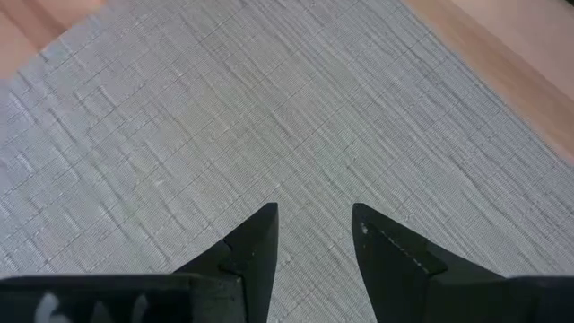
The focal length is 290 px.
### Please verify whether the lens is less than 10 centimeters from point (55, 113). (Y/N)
N.

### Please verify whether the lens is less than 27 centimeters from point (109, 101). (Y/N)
Y.

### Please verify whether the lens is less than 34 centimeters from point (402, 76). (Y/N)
Y.

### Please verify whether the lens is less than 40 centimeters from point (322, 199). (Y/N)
Y.

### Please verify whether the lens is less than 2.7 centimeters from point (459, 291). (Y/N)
N.

